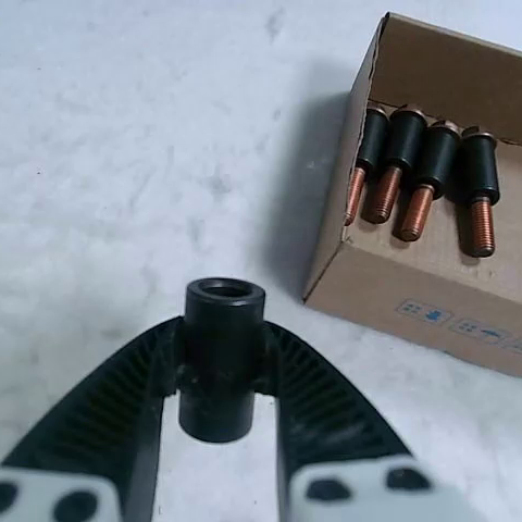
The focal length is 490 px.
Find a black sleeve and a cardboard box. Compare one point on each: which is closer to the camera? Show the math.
Black sleeve: at (221, 352), depth ≈ 12.3 cm
Cardboard box: at (359, 275), depth ≈ 18.1 cm
Comparison: 12.3 < 18.1
Closer: black sleeve
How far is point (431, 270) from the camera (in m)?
0.169
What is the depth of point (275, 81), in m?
0.286
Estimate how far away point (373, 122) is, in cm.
24.8
